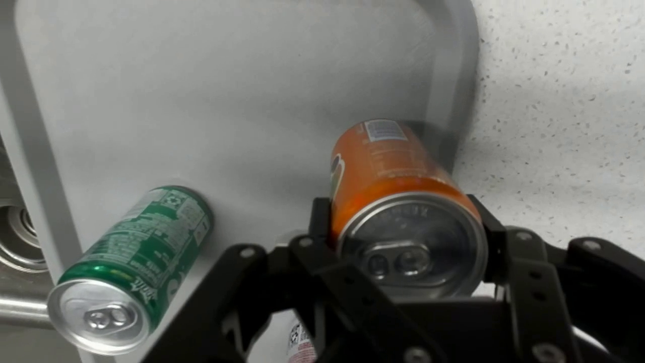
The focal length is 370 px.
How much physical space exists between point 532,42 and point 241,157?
0.203 m

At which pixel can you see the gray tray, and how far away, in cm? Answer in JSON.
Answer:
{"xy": [201, 101], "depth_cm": 24.9}

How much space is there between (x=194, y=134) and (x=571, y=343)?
0.797 feet

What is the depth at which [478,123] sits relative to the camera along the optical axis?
0.249 metres

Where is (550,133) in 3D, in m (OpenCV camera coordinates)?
(0.152, -0.030, 0.249)

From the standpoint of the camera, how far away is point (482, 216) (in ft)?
0.478

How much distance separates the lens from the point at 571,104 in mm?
240

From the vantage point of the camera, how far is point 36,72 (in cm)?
24.6

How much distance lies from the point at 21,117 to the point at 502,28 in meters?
0.318

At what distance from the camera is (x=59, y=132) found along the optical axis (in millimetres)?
264

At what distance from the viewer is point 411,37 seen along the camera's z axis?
8.86 inches

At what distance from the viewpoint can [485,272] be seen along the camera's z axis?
0.457 feet

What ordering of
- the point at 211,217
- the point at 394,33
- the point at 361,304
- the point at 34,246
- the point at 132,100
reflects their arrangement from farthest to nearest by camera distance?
the point at 34,246 → the point at 211,217 → the point at 132,100 → the point at 394,33 → the point at 361,304

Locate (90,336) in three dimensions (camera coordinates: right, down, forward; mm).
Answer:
(-128, 86, 200)

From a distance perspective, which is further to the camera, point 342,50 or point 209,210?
point 209,210

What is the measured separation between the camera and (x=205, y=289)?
0.098m

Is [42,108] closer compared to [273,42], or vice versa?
[273,42]

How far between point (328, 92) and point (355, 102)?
0.019 m
